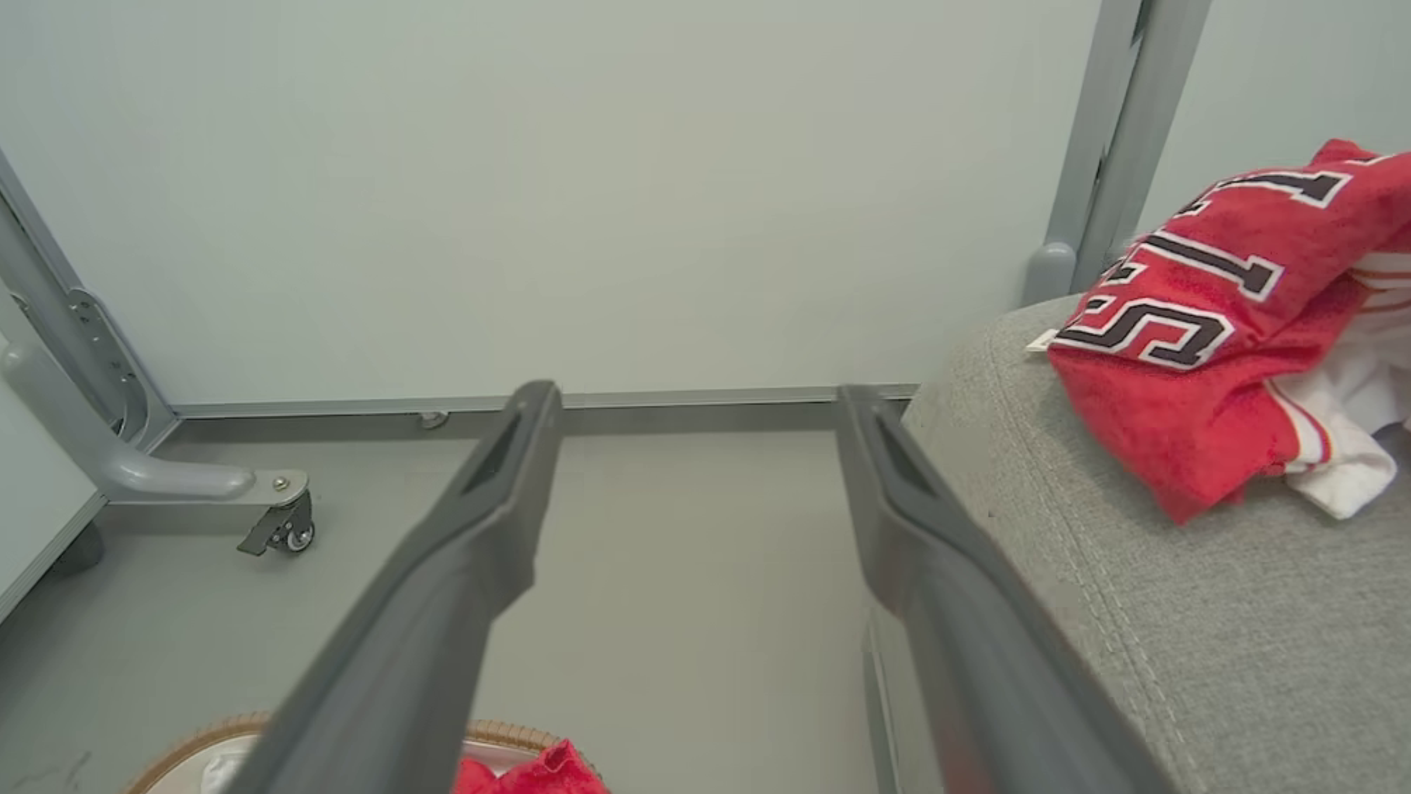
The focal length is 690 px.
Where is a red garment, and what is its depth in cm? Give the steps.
Pixel: (1331, 308)
Endpoints: (1309, 496), (1313, 160)
Apparent size = √((1313 − 1309)² + (496 − 160)²) = 336 px
Physical size ≈ 11.0 cm
Depth = focal length × physical size ÷ apparent size = 690 × 11.0 ÷ 336 = 22.6 cm
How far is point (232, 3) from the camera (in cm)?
53.4
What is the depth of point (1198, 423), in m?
0.22
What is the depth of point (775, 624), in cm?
59.0
